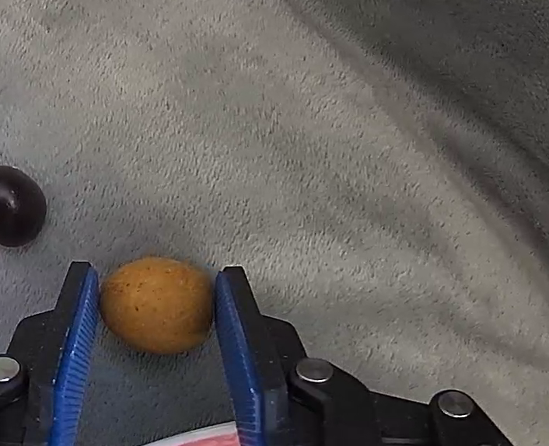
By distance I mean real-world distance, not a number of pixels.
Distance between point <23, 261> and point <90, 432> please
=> Roughly 5.7 cm
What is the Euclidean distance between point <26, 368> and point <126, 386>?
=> Roughly 5.9 cm
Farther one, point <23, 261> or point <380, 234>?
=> Point <380, 234>
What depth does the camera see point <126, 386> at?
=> Roughly 13.1 cm
